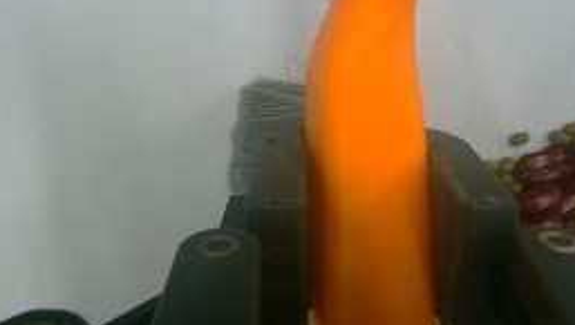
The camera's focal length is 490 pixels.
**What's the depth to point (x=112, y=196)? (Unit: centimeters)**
approx. 15.6 centimeters

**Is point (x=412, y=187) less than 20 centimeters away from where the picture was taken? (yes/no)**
yes

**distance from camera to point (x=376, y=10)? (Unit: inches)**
approx. 3.0 inches

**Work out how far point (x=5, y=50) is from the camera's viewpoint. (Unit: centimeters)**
approx. 17.1 centimeters

